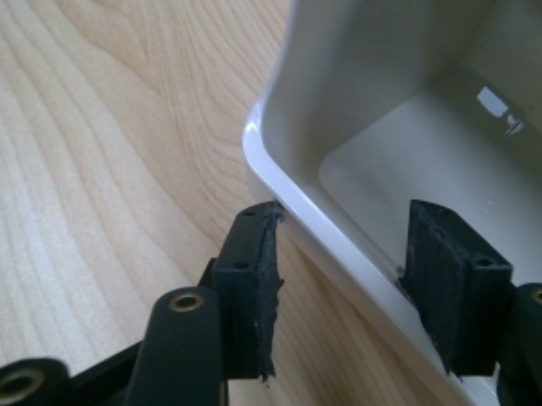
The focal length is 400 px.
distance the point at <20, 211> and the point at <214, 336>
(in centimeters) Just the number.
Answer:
14
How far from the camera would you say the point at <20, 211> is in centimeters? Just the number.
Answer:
16
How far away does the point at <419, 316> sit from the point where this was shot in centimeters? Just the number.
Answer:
9
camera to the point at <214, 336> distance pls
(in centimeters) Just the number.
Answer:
6
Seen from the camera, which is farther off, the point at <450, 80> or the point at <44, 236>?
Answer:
point at <450, 80>
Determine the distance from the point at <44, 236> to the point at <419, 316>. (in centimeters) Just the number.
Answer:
14
